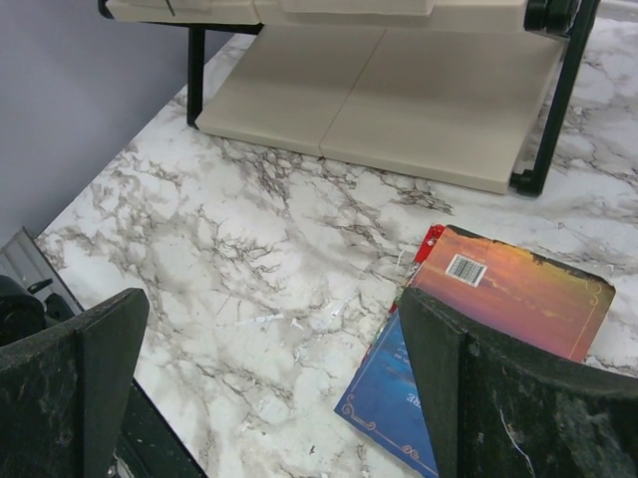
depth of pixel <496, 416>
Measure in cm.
about 8.3 centimetres
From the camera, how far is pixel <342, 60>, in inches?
about 24.7 inches
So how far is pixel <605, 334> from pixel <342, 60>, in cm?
about 46.9 centimetres
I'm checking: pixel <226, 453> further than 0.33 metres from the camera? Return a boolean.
true
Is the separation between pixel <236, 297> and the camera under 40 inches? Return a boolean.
true
